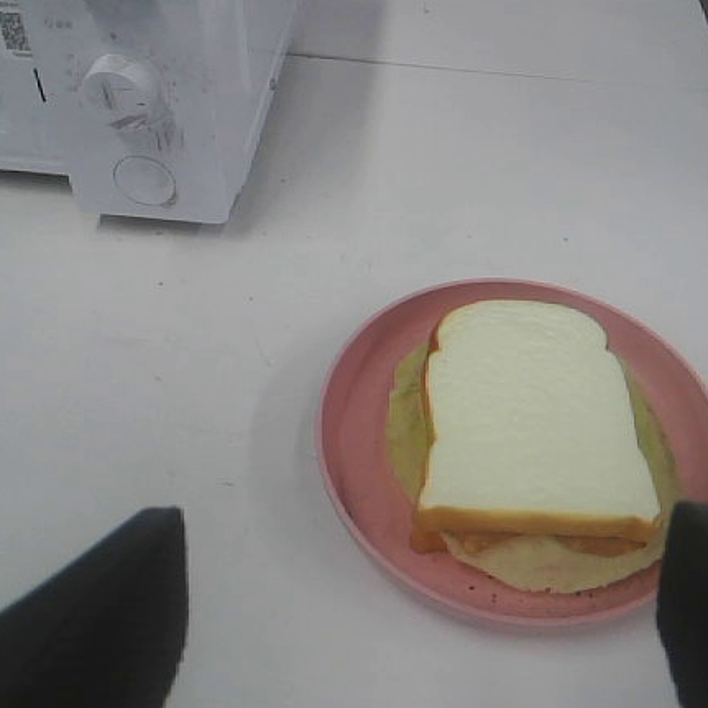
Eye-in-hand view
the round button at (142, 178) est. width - 0.036 m
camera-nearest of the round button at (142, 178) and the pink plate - the pink plate
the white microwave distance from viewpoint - 0.432 m
